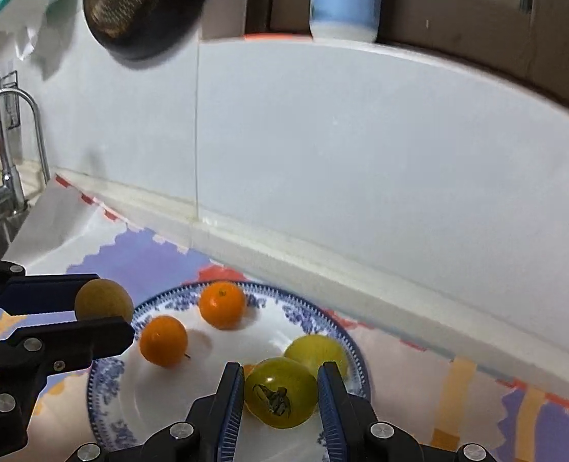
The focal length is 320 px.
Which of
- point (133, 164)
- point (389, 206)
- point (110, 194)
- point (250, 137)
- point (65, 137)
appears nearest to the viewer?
point (389, 206)

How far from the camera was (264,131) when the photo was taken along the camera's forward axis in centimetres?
27.7

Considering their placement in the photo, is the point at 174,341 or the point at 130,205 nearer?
the point at 174,341

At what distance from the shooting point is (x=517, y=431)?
0.177 metres

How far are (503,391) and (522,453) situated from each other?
6.4 centimetres

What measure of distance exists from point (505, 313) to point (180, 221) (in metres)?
0.356

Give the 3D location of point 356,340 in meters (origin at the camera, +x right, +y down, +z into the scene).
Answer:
(0.064, 0.095, 0.261)

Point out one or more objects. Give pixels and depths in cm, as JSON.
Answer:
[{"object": "dark stem scar", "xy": [277, 402], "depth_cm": 10.1}, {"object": "yellow-green round fruit", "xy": [317, 351], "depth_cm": 20.0}]

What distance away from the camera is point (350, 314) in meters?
0.284

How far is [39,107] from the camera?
482mm

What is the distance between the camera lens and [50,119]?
470 mm

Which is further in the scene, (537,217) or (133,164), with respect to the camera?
(133,164)

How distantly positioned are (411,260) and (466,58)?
197 millimetres

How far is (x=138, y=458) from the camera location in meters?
0.060

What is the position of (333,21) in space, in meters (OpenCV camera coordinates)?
(0.039, -0.174, 0.214)

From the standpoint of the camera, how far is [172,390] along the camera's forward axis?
203mm

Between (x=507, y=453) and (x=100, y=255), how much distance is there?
489 mm

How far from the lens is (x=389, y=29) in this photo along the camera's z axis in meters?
0.244
